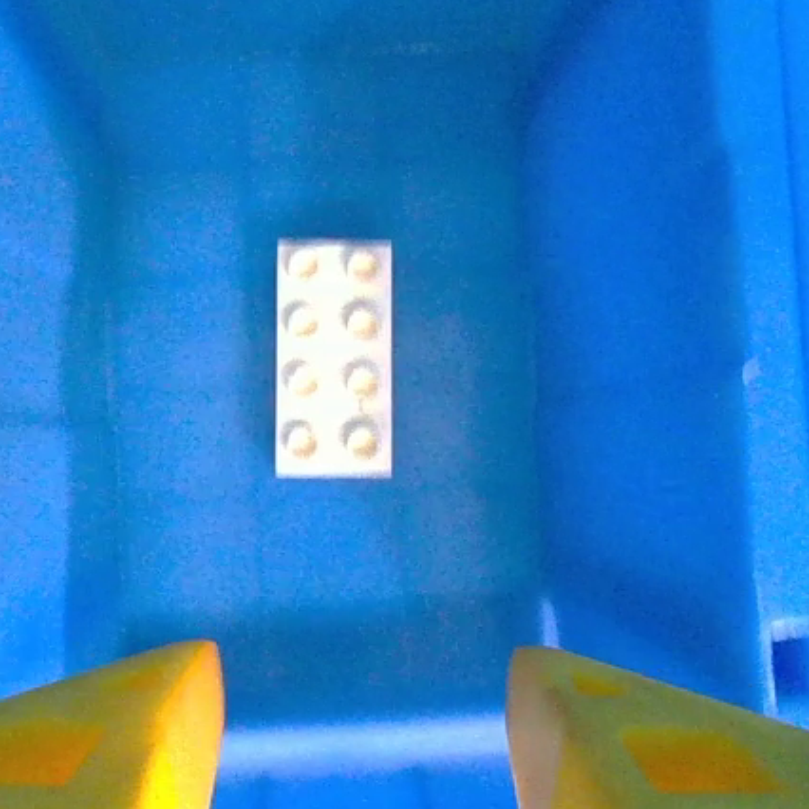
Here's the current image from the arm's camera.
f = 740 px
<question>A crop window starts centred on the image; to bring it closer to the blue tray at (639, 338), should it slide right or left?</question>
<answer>Right</answer>
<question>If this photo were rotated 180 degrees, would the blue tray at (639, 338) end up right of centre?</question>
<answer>No</answer>
